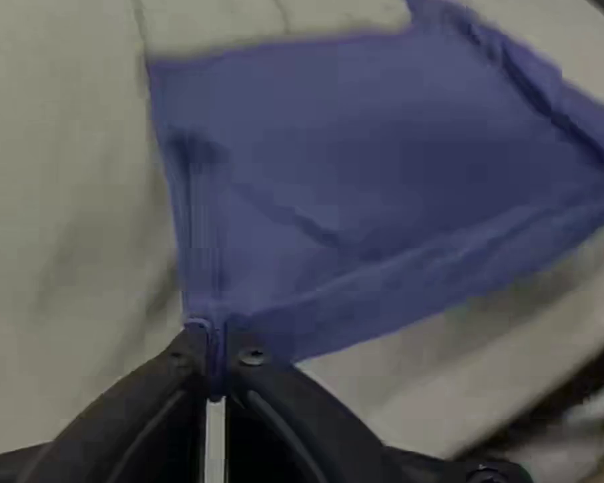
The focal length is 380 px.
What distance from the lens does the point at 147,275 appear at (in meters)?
0.273

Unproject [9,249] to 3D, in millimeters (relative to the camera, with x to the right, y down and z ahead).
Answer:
(-242, 18, 256)

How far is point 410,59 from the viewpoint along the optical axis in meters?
0.366

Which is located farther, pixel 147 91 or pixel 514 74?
pixel 514 74

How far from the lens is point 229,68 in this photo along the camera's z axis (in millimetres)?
334

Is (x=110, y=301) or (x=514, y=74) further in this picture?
(x=514, y=74)

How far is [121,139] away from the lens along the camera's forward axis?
324mm

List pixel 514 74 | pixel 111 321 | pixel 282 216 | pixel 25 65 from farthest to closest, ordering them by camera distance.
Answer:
pixel 514 74 → pixel 25 65 → pixel 282 216 → pixel 111 321

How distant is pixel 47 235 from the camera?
269mm

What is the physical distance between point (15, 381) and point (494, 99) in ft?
1.605

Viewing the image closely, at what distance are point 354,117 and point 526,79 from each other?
11.91 inches

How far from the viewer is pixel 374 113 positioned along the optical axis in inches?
11.96

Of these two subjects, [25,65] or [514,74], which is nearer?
[25,65]

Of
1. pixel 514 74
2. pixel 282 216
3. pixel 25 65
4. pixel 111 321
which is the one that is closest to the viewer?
pixel 111 321

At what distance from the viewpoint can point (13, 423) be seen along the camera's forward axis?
0.670ft

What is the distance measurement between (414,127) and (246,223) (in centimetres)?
15.7

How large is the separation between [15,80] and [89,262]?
287 millimetres

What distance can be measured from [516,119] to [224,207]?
0.293 m

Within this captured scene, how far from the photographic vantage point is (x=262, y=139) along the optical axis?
281 mm

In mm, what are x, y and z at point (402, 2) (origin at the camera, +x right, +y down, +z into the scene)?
(180, -363, 516)

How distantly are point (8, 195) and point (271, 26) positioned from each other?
0.377 m

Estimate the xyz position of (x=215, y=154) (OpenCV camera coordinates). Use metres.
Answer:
(-0.066, -0.067, 0.282)

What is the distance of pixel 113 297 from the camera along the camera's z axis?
260 mm
